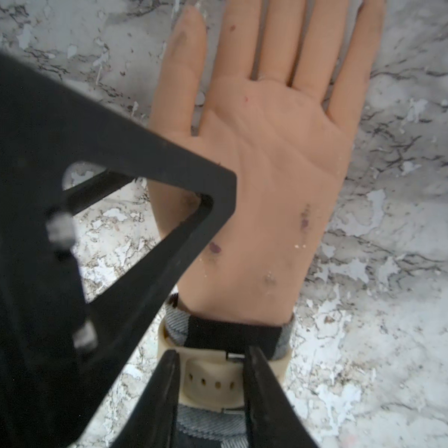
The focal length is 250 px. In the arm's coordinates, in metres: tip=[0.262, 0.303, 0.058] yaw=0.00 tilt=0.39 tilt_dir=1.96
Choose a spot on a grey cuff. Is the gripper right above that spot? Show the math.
Grey cuff: at (211, 422)
Spot straight below the gripper: (220, 305)
Offset right in the picture ≈ 0.002 m
Offset up in the picture ≈ -0.019 m
Picture right, in the arm's axes = (cos(yaw), sin(yaw)) = (cos(0.00), sin(0.00)) = (1.000, 0.000)
Picture up, in the arm's axes = (-sin(yaw), cos(yaw)) = (0.000, 1.000)
Move = offset right · picture right + offset up · picture up = 0.002 · (1.000, 0.000) + (-0.019) · (0.000, 1.000) = (0.002, -0.019) m
New position = tip + move = (0.262, 0.303) + (0.002, -0.019) = (0.264, 0.284) m
Length of the move = √(0.002² + (-0.019)²) = 0.019 m
Lined up (within 0.02 m)? 0.019 < 0.02, so yes
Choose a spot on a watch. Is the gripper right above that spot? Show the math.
Watch: at (210, 381)
Spot straight below the gripper: (220, 305)
Offset right in the picture ≈ 0.002 m
Offset up in the picture ≈ -0.003 m
Picture right, in the arm's axes = (cos(yaw), sin(yaw)) = (cos(0.00), sin(0.00)) = (1.000, 0.000)
Picture up, in the arm's axes = (-sin(yaw), cos(yaw)) = (0.000, 1.000)
Move = offset right · picture right + offset up · picture up = 0.002 · (1.000, 0.000) + (-0.003) · (0.000, 1.000) = (0.002, -0.003) m
New position = tip + move = (0.262, 0.303) + (0.002, -0.003) = (0.264, 0.300) m
Length of the move = √(0.002² + (-0.003)²) = 0.004 m
Lined up (within 0.02 m)? 0.004 < 0.02, so yes
